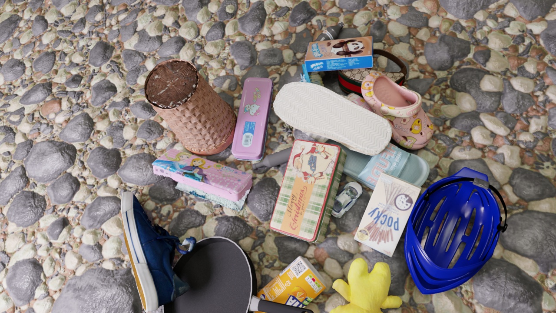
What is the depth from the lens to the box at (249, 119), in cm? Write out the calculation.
Edge pixels: (259, 77), (246, 160)
Physical size parallel to the image plane: about 20.2 cm
Size in the image = sqrt((259 - 246)^2 + (160 - 77)^2) = 84 px
Focal length: about 400 px
Distance from the camera = focal length * physical size / size in the image = 400 * 20.2 / 84 = 96.2 cm
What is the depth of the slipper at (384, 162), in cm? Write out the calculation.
Edge pixels: (326, 142), (429, 173)
Physical size parallel to the image plane: about 22.7 cm
Size in the image = sqrt((429 - 326)^2 + (173 - 142)^2) = 108 px
Distance from the camera = focal length * physical size / size in the image = 400 * 22.7 / 108 = 84.1 cm
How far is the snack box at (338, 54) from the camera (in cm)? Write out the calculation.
Edge pixels: (305, 56), (373, 51)
Physical size parallel to the image plane: about 15.6 cm
Size in the image = sqrt((373 - 305)^2 + (56 - 51)^2) = 68 px
Distance from the camera = focal length * physical size / size in the image = 400 * 15.6 / 68 = 91.8 cm
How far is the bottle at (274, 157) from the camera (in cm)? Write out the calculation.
Edge pixels: (252, 167), (290, 153)
Physical size parallel to the image plane: about 9.2 cm
Size in the image = sqrt((290 - 252)^2 + (167 - 153)^2) = 40 px
Distance from the camera = focal length * physical size / size in the image = 400 * 9.2 / 40 = 92.0 cm
